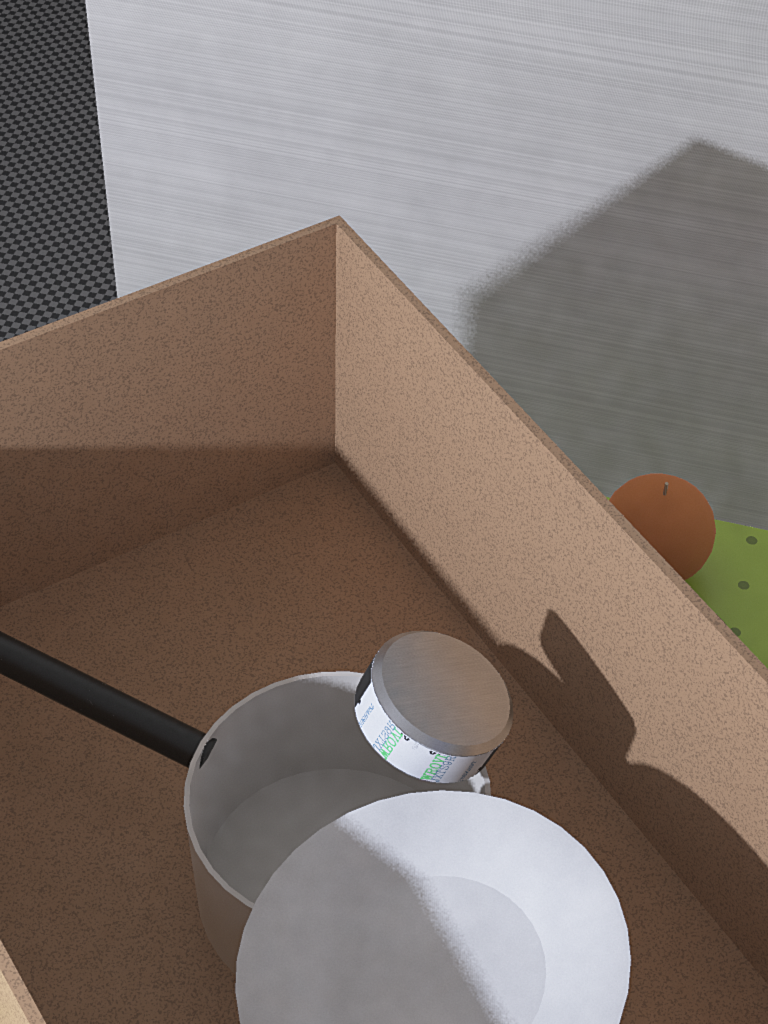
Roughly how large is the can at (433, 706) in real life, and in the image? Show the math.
Physical span ≈ 8.3 cm
Endpoints: (371, 662), (495, 751)
Span in the image = √((495 − 371)² + (751 − 662)²) = 153 px
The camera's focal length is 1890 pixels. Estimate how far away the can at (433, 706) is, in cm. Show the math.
Depth = focal length × physical span / span in the image = 1890 × 8.3 / 153 = 102.5 cm
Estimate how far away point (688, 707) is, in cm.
103.2
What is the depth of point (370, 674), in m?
1.034
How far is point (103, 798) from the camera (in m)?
1.152
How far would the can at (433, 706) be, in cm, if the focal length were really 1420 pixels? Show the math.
Depth = focal length × physical span / span in the image = 1420 × 8.3 / 153 = 77.0 cm
